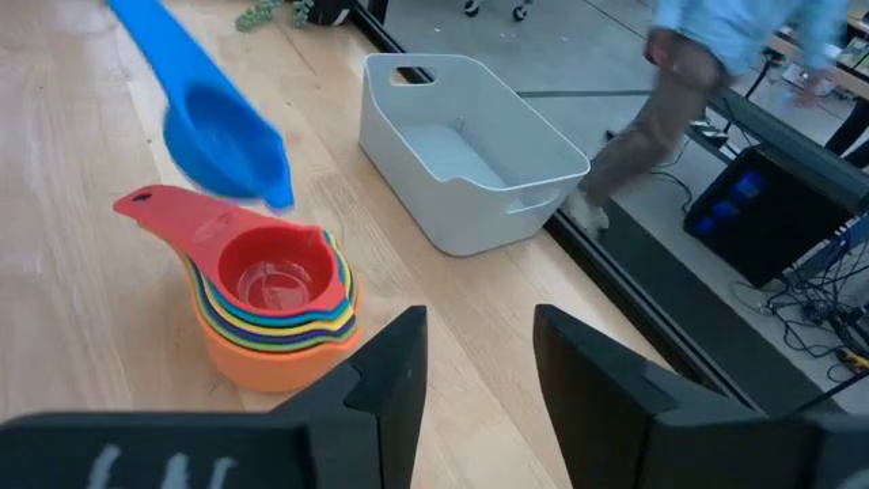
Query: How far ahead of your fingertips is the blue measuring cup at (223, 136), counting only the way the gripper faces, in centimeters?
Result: 9.9 cm
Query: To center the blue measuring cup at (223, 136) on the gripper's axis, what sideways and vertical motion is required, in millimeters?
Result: 103 mm left, then 34 mm up
